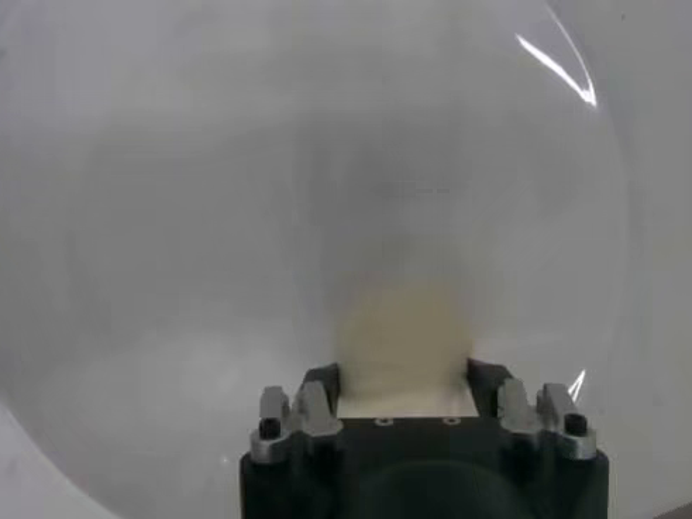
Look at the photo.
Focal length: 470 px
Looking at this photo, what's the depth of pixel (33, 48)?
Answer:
Pixel (33, 48) sits about 19.7 cm away.
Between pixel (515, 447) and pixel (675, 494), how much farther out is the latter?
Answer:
Close to 14.3 cm.
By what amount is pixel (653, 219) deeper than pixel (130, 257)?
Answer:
About 6.3 cm.
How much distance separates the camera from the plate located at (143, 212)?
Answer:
It's roughly 21.8 cm from the lens.
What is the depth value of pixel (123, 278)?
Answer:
Pixel (123, 278) sits about 21.7 cm away.
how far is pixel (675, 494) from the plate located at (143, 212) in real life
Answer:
About 37.1 cm, straight-line.
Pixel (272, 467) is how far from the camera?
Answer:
14.6 cm.
